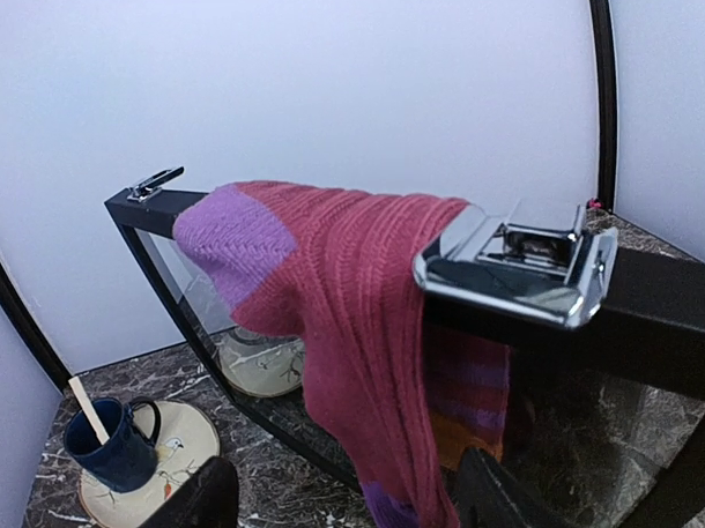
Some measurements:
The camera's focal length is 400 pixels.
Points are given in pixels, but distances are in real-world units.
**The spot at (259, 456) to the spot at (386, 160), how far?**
Straight line: 46.3 centimeters.

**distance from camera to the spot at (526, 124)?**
64.9 centimeters or so.

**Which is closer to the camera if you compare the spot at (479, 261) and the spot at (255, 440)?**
The closer one is the spot at (479, 261).

